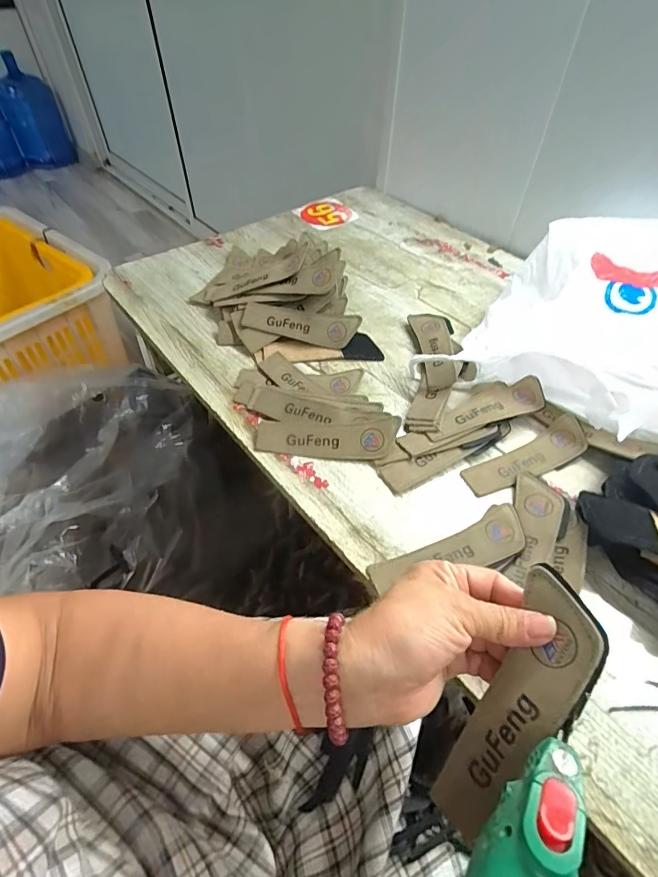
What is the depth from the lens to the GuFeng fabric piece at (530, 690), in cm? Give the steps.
Opposite edges: (576, 591), (465, 844)
True span parallel to the image plane ≈ 15.2 cm
Span in the image = √((576 - 465)² + (844 - 591)²) = 276 px
Focal length ≈ 430 px
Depth = focal length × true span / span in the image = 430 × 15.2 / 276 = 23.7 cm
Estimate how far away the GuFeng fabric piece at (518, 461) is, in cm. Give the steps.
Opposite edges: (472, 492), (582, 429)
True span parallel to the image plane ≈ 13.7 cm
Span in the image = √((582 - 472)² + (492 - 429)²) = 127 px
Depth = focal length × true span / span in the image = 430 × 13.7 / 127 = 46.4 cm
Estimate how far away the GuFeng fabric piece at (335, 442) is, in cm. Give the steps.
Opposite edges: (253, 443), (395, 438)
True span parallel to the image plane ≈ 15.5 cm
Span in the image = √((395 - 253)² + (443 - 438)²) = 142 px
Depth = focal length × true span / span in the image = 430 × 15.5 / 142 = 46.9 cm
